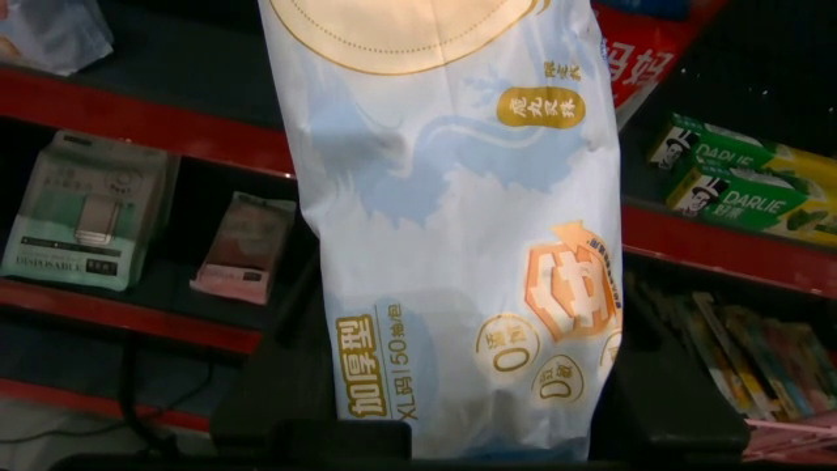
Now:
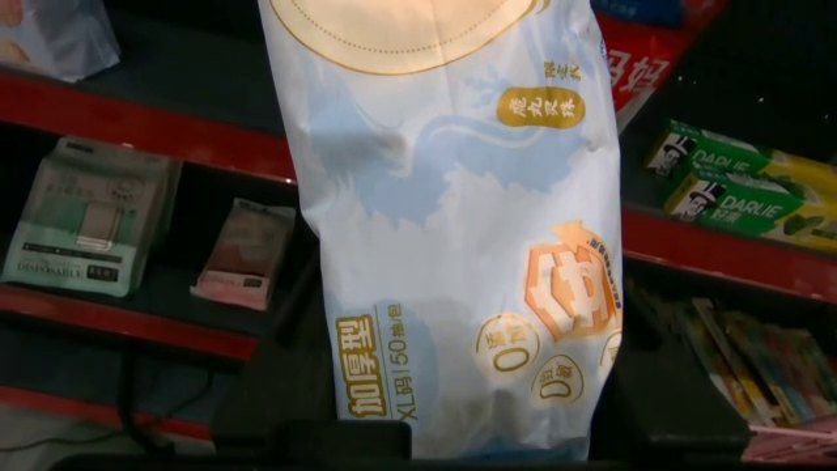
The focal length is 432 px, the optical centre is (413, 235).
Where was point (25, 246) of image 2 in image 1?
[23, 240]
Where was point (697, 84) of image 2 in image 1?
[700, 76]
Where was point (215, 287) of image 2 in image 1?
[214, 281]
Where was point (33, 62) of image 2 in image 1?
[25, 55]
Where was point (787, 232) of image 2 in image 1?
[790, 227]
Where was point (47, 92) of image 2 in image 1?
[41, 85]
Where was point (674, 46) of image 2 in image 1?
[678, 38]
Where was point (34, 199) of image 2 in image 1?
[32, 193]
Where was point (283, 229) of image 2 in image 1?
[283, 223]
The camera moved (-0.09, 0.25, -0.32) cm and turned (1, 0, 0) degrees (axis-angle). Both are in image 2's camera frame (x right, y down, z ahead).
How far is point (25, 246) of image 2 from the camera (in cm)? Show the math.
Match in image 1: (23, 240)
Lens distortion: small
With the camera's turn undone = (23, 240) rotated by (-1, 0, 0) degrees = (23, 248)
Parallax in x = 23 - 25 = -2 px, too small to triangulate
Estimated depth ≈ 67.3 cm
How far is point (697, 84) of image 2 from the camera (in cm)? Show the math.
Match in image 1: (700, 76)
Lens distortion: small
With the camera's turn undone = (700, 76) rotated by (-1, 0, 0) degrees = (698, 85)
Parallax in x = 698 - 697 = 1 px, too small to triangulate
Estimated depth ≈ 59.2 cm
